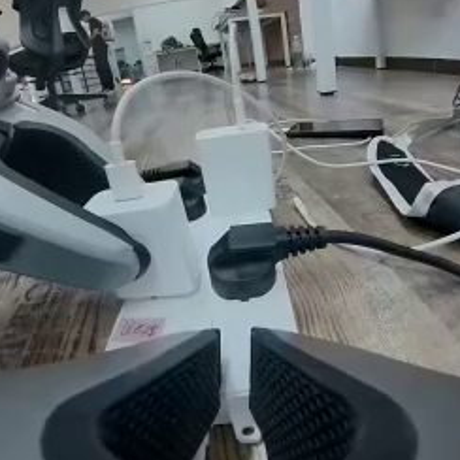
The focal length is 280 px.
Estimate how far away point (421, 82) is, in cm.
105.6
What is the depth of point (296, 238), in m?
0.135
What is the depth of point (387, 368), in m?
0.074
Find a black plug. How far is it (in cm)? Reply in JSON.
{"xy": [247, 253], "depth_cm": 12.8}
